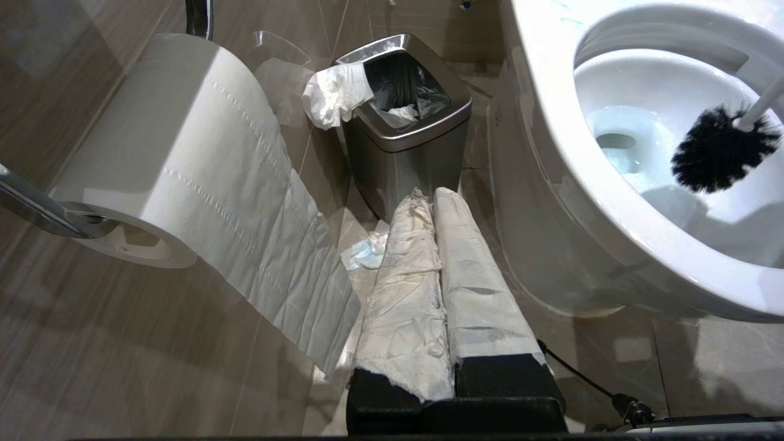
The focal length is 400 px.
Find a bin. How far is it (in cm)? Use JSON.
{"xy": [404, 150], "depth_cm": 63.4}
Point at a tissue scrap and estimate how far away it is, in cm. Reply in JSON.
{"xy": [339, 90], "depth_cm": 64.5}
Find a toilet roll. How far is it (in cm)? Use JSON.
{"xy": [178, 169], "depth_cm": 17.7}
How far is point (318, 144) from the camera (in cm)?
69.7
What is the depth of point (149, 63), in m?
0.197
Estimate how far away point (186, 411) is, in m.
0.366
